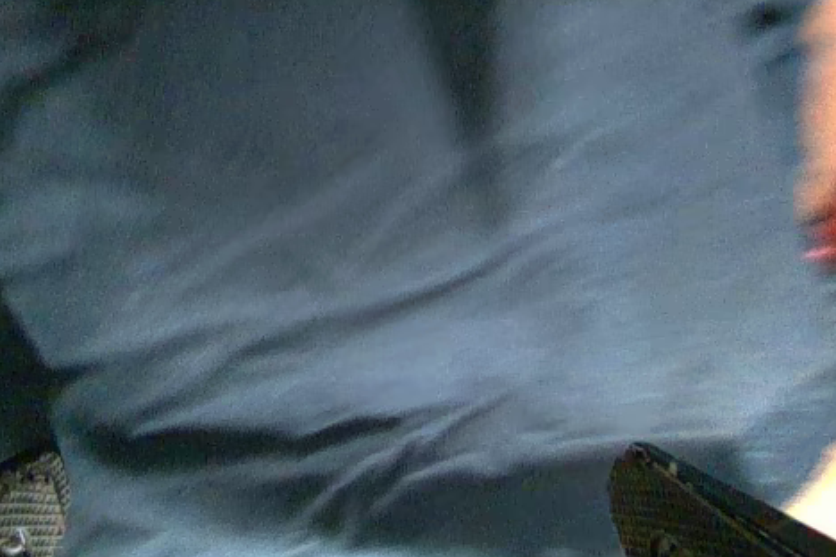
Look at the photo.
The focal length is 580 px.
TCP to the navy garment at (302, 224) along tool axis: 6 centimetres.
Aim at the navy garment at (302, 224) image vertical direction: Up.
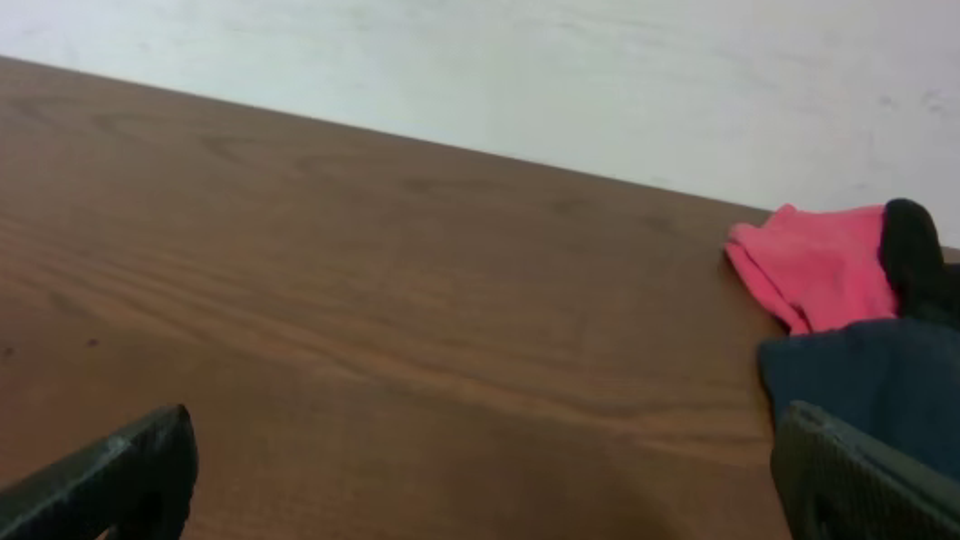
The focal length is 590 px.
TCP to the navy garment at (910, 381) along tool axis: 19 centimetres.
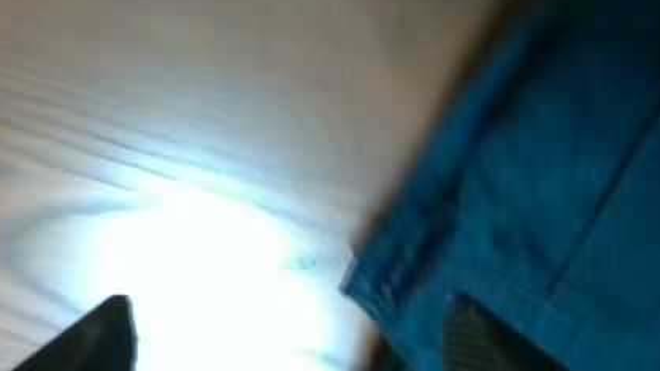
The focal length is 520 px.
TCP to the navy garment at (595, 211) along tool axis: 11 centimetres.
